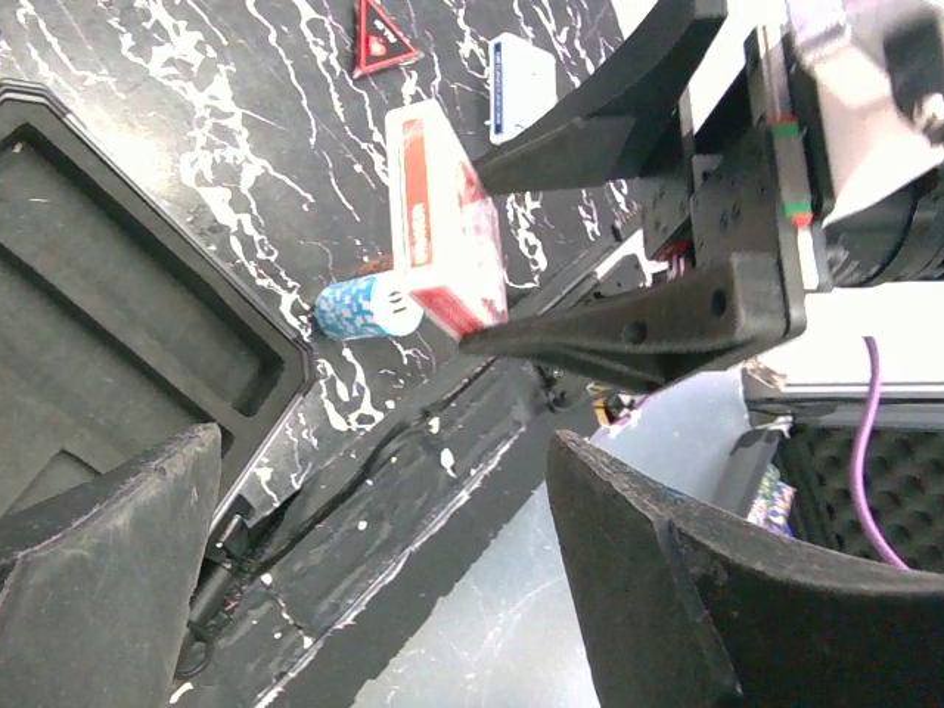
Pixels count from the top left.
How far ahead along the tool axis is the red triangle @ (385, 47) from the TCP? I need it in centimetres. Approximately 39.8 cm
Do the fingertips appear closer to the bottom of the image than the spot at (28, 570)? No
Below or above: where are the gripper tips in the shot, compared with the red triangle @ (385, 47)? Below
